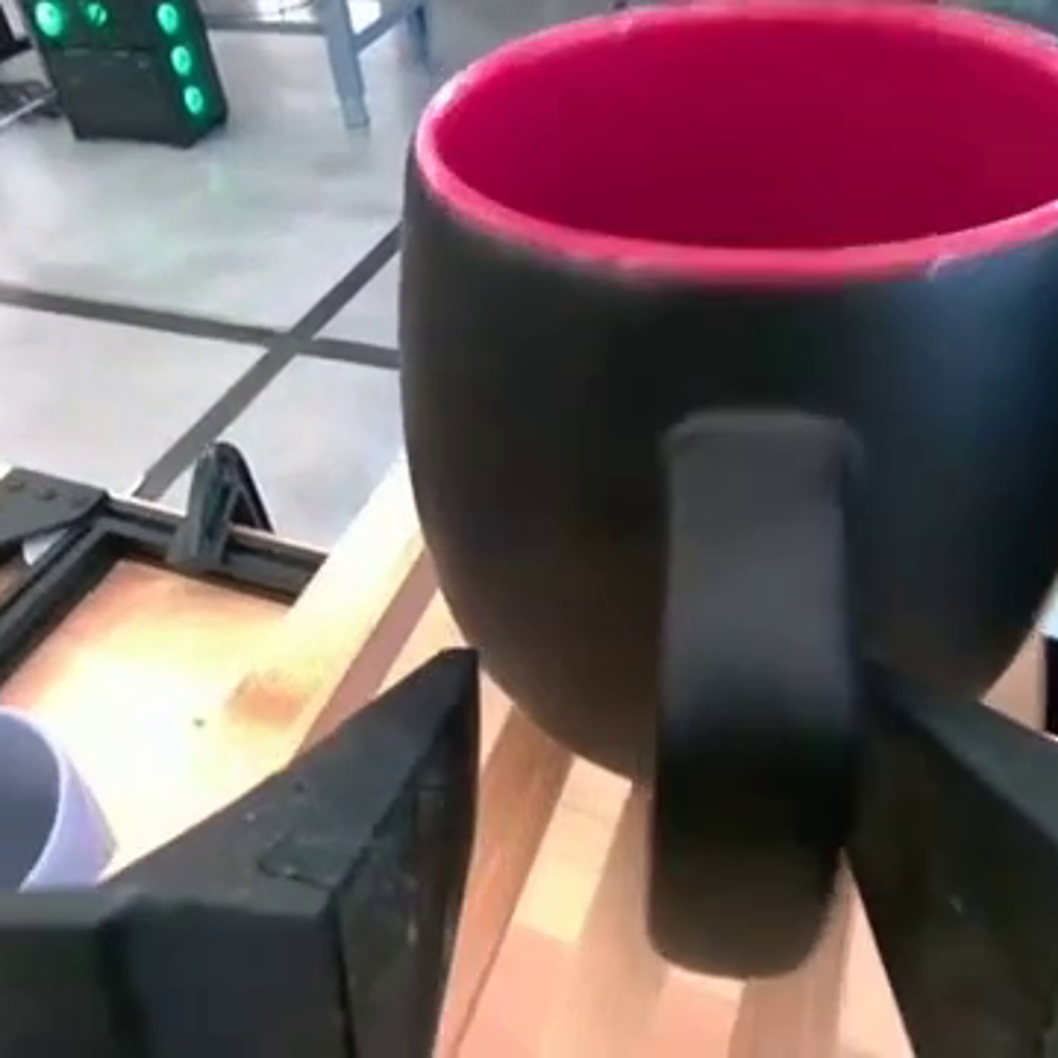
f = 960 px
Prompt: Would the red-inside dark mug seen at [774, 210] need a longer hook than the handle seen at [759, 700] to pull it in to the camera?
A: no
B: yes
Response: B

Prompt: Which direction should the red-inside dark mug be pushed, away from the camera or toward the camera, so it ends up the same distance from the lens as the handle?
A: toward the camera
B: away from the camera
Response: A

